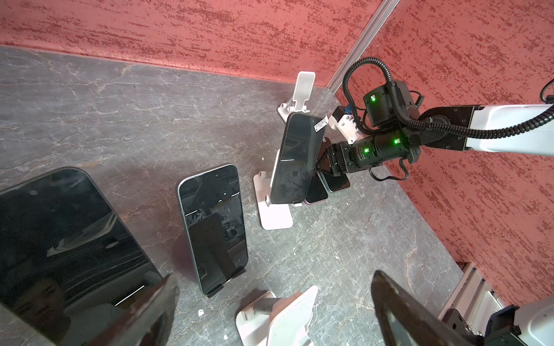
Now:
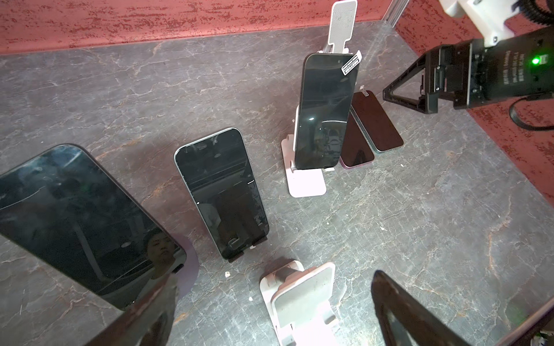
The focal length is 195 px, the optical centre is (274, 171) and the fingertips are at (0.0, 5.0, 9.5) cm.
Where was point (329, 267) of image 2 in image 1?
[314, 289]
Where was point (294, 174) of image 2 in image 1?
[268, 208]
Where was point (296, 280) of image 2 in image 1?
[289, 303]
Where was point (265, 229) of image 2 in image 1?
[245, 260]
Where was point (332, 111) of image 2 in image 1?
[303, 157]
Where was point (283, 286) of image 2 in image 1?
[277, 311]
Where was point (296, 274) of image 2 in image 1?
[284, 300]
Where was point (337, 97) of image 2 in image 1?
[308, 146]
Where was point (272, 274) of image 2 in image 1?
[249, 307]
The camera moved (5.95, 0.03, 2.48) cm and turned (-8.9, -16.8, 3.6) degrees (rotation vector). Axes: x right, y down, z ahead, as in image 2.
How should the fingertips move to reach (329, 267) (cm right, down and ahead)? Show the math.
In image 1: (314, 289)
Lens distortion: small
Without the rotation = (314, 289) rotated by (8.9, 16.8, -3.6) degrees = (380, 257)
Parallax in x = 380 - 329 = 51 px
Pixels from centre = 380 - 274 = 106 px
Depth = (focal length * move right - pixels from centre * move ahead) / parallax = (195 * 5.95 - 106 * 2.48) / 51 = (1160.25 - 262.88) / 51 = 897.37 / 51 = 17.6 cm
Right of the camera: about 4.9 cm
Down from the camera: about 8.2 cm
From the fingertips = (right, down, depth) - fingertips = (4.9, 8.2, 17.6) - (0.0, 5.0, 9.5) = (4.9, 3.2, 8.1) cm
Would closing now pinch that exact spot? no
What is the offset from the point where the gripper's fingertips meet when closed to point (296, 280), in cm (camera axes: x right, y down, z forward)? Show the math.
In image 1: (289, 303)
Lens distortion: small
Without the rotation = (289, 303) rotated by (8.9, 16.8, -3.6) degrees = (353, 267)
Parallax in x = 353 - 296 = 57 px
Pixels from centre = 353 - 274 = 79 px
Depth = (focal length * move right - pixels from centre * move ahead) / parallax = (195 * 5.95 - 79 * 2.48) / 57 = (1160.25 - 195.92) / 57 = 964.33 / 57 = 16.9 cm
Right of the camera: about 1.9 cm
Down from the camera: about 8.9 cm
From the fingertips = (right, down, depth) - fingertips = (1.9, 8.9, 16.9) - (0.0, 5.0, 9.5) = (1.9, 3.9, 7.4) cm
Would closing now pinch that exact spot? no
